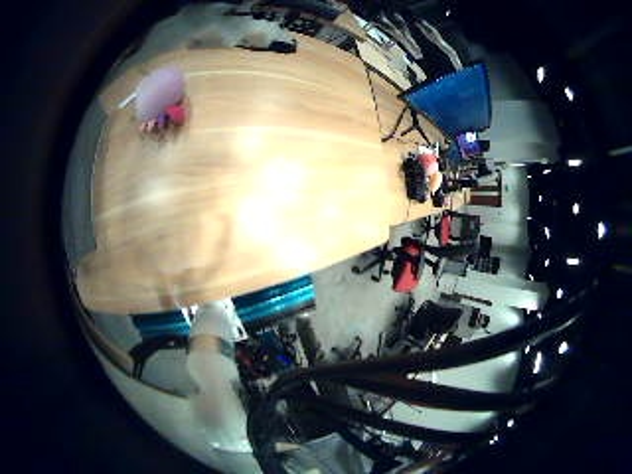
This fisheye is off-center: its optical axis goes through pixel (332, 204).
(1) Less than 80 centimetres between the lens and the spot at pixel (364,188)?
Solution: yep
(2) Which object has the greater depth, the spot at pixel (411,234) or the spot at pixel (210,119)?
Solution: the spot at pixel (411,234)
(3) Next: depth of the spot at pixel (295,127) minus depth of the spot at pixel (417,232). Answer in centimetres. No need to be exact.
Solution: -188 centimetres
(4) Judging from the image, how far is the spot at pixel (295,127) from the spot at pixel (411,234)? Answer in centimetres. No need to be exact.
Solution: 223 centimetres
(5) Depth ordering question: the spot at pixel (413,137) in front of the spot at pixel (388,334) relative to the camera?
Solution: yep
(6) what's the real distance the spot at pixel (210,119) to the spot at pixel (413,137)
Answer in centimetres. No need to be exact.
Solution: 91 centimetres
